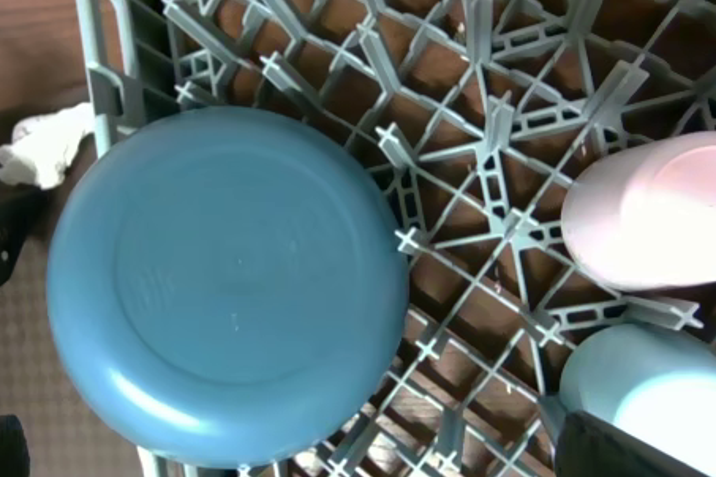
Operator: how far away is the blue plate from the camera in this shot
Use m. Return JSON.
Robot: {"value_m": 0.248}
Operator: From this photo, how wide is the blue plate? Use m. Return JSON.
Robot: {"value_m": 0.176}
